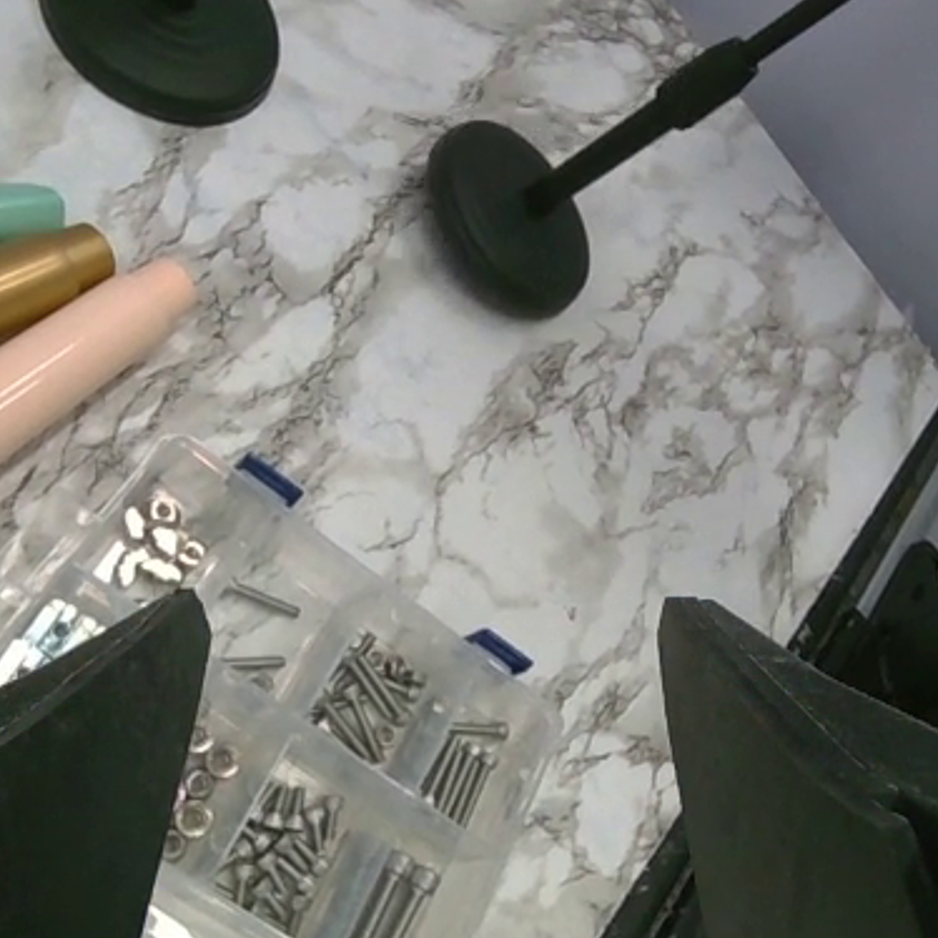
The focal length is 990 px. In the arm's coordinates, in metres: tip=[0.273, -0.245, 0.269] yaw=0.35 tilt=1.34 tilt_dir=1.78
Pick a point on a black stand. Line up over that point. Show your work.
Black stand: pixel (154, 11)
Where the gripper would land: (107, 810)
Error right in the picture ≈ -0.039 m (as if seen from straight overhead; perspective puts the point's pixel right of the landing spot)
Error up in the picture ≈ 0.344 m
Picture right, in the arm's axes = (cos(yaw), sin(yaw)) = (cos(0.35), sin(0.35)) = (0.939, 0.343)
Picture up, in the arm's axes = (-sin(yaw), cos(yaw)) = (-0.343, 0.939)
Move = error right × picture right + error up × picture up = -0.039 × (0.939, 0.343) + 0.344 × (-0.343, 0.939) = (-0.155, 0.310) m
New position = tip + move = (0.273, -0.245) + (-0.155, 0.310) = (0.118, 0.065) m
Length of the move = √((-0.155)² + 0.310²) = 0.347 m
Lined up already (within 0.02 m)? 0.347 ≥ 0.02, so no
